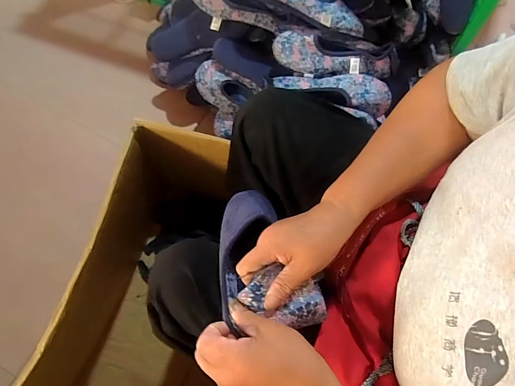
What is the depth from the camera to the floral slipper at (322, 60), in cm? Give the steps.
Opposite edges: (271, 49), (393, 60)
Real size across the view ≈ 26.0 cm
Size in the image = √((393 − 271)² + (60 − 49)²) = 122 px
Focal length ≈ 350 px
Distance from the camera = focal length × real size ÷ size in the image = 350 × 26.0 ÷ 122 = 74.6 cm
